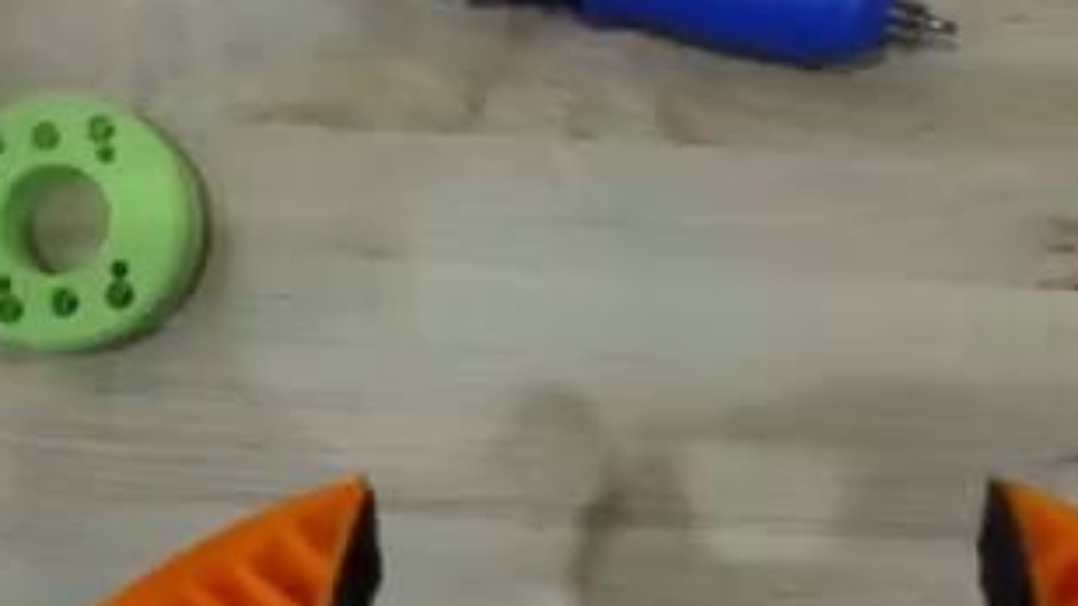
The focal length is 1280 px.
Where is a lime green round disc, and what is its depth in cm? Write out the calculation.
Pixel: (50, 141)
Edges: (68, 96), (68, 352)
Size in pixels = 352 − 96 = 256 px
Physical size ≈ 8.8 cm
Distance = focal length × physical size / size in pixels = 1280 × 8.8 / 256 = 44.0 cm
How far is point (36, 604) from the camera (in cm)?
45.7
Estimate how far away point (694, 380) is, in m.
0.459
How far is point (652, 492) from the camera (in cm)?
45.8
